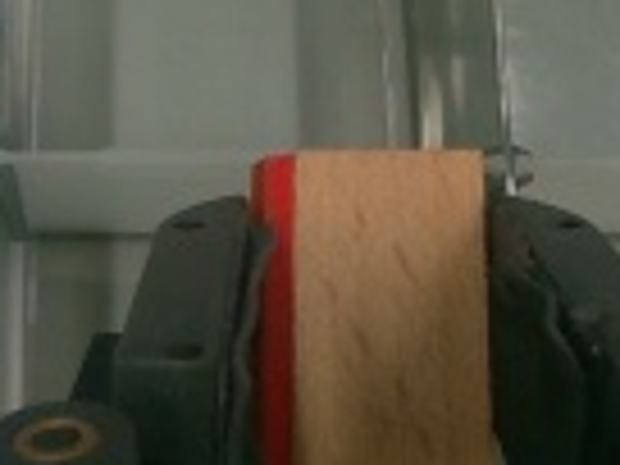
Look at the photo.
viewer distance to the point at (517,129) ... 6.8 in
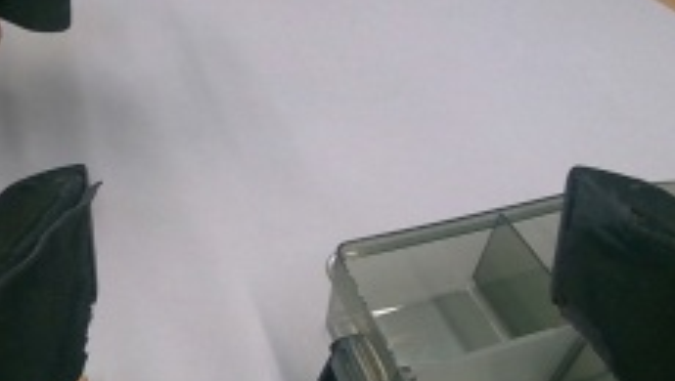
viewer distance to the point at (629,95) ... 15.0 in
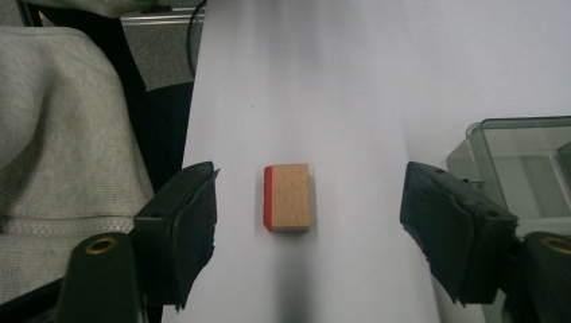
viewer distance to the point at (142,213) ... 2.6 in
